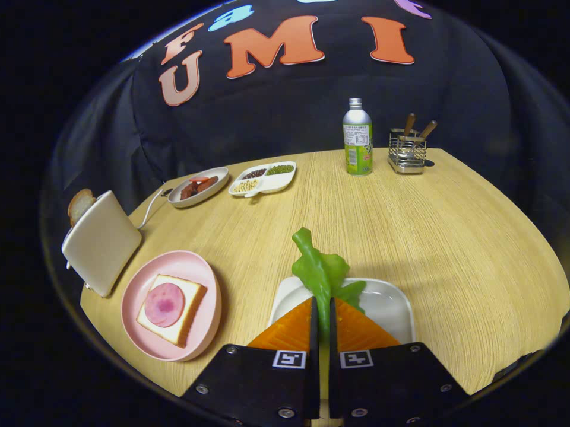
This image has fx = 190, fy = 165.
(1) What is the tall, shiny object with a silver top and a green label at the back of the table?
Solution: It is a bottle.
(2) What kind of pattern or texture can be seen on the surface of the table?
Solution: Light wood grain
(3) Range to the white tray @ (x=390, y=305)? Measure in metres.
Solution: From where the picture was taken, the white tray @ (x=390, y=305) is about 0.149 m away.
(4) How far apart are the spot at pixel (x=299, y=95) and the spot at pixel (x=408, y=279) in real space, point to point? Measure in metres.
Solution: The segment joining the spot at pixel (x=299, y=95) and the spot at pixel (x=408, y=279) has a length of 0.683 m.
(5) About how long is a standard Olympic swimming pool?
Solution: A standard Olympic swimming pool is 50 metres long.
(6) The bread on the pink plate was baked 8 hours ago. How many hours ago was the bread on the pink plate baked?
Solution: 8 hours
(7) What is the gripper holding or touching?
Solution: The gripper is holding a green leafy item that looks like lettuce.
